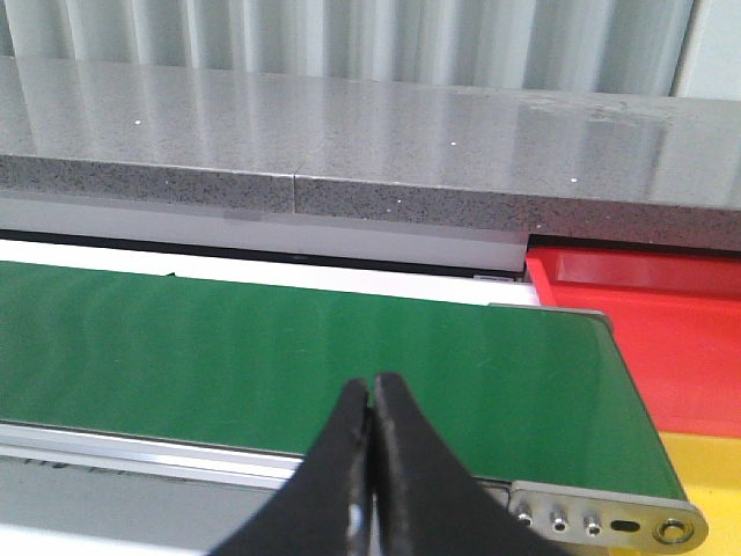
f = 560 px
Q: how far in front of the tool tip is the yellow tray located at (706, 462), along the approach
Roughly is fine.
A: 16 cm along the approach axis.
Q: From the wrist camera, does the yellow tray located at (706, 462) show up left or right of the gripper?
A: Should be right.
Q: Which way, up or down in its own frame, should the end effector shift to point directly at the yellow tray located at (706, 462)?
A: The gripper should go down.
